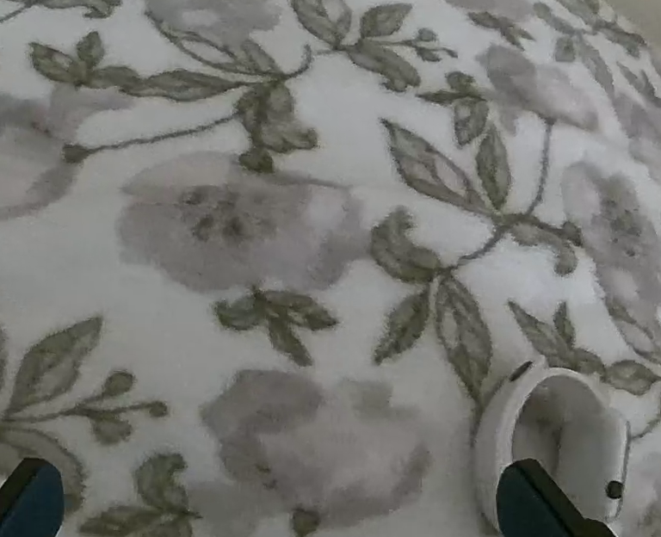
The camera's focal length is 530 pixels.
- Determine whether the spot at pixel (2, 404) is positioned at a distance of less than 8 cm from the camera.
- no
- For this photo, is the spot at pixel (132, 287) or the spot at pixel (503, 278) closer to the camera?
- the spot at pixel (132, 287)
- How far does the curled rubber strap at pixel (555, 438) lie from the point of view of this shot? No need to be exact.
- 17 cm
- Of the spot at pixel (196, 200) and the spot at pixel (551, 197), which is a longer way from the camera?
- the spot at pixel (551, 197)
